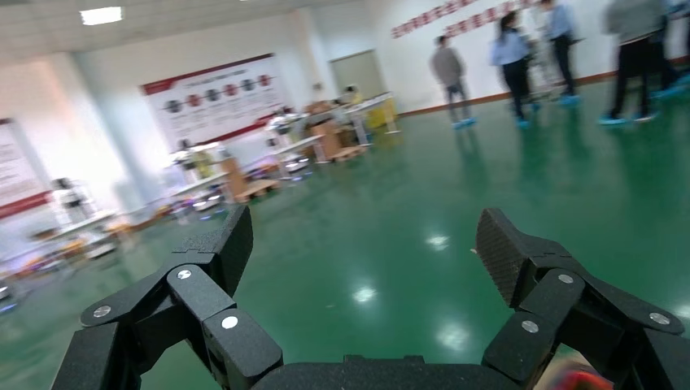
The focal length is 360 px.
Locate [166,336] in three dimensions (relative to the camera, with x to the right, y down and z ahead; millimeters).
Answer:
(-52, 40, 102)

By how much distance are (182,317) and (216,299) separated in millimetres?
17

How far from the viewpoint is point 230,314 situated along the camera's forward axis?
0.090 m

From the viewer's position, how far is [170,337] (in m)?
0.103

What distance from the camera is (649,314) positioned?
92mm

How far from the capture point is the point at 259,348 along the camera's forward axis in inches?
3.15

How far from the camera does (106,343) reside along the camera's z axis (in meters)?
0.082

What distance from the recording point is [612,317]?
96 millimetres

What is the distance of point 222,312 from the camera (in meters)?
0.091

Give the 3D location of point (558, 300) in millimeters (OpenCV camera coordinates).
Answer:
(57, 27, 94)

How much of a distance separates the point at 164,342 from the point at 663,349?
0.420ft

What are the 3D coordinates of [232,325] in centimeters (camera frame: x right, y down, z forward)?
(-2.8, 3.1, 8.7)

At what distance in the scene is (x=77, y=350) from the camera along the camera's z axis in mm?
80

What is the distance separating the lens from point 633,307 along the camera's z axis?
0.309ft
